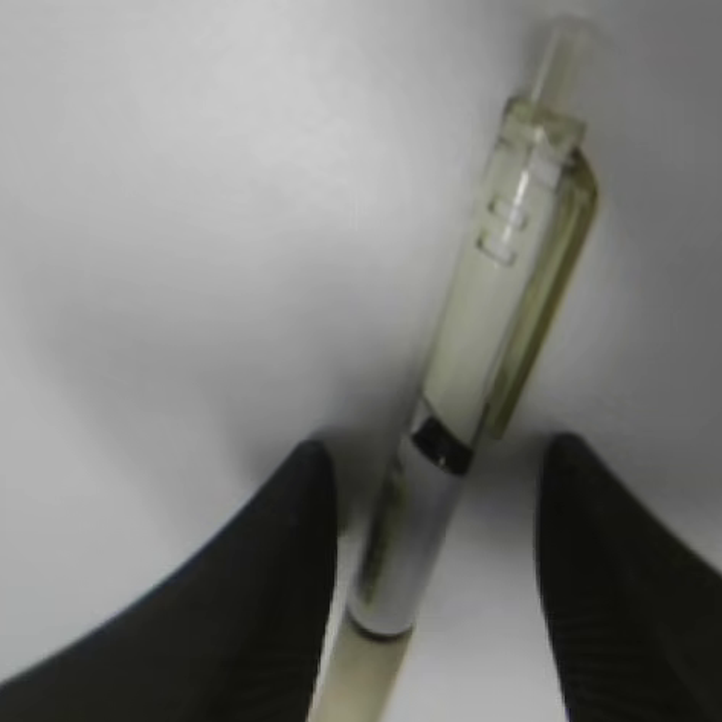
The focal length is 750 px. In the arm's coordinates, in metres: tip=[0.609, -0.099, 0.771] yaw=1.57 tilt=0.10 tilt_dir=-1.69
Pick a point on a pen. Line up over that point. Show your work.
Pen: pixel (446, 460)
Spot straight below the gripper: (441, 495)
Gap right in the picture ≈ 0.002 m
Gap up in the picture ≈ 0.013 m
Picture right, in the arm's axes = (cos(yaw), sin(yaw)) = (cos(1.57), sin(1.57)) = (0.001, 1.000)
Picture up, in the arm's axes = (-sin(yaw), cos(yaw)) = (-1.000, 0.001)
Move = gap right · picture right + gap up · picture up = 0.002 · (0.001, 1.000) + 0.013 · (-1.000, 0.001) = (-0.013, 0.002) m
Goal = tip + move = (0.609, -0.099) + (-0.013, 0.002) = (0.596, -0.097) m
Length of the move = √((-0.013)² + 0.002²) = 0.013 m
Already lined up (within 0.02 m)? 0.013 < 0.02, so yes
